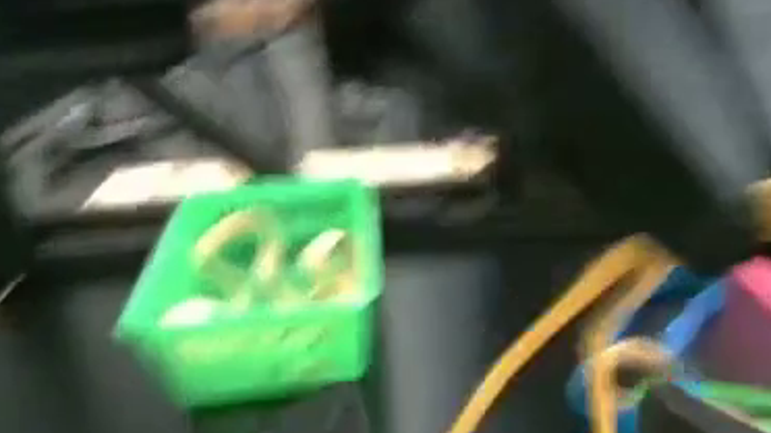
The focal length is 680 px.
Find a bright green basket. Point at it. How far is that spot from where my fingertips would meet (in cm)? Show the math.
Where the fingertips would meet: at (514, 416), depth: about 10.9 cm
Bright green basket: at (270, 351), depth: about 31.9 cm
Ahead = object depth - fingertip depth = 31.9 - 10.9 = 21.0 cm
Right of the fingertips: about -9.5 cm
Down from the fingertips: about 0.5 cm
Total distance = sqrt(ahead^2 + right^2 + down^2) = sqrt(21.0^2 + (-9.5)^2 + 0.5^2) = 23.1 cm
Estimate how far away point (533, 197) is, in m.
0.463
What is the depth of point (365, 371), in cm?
34.9
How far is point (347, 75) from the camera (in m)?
0.115
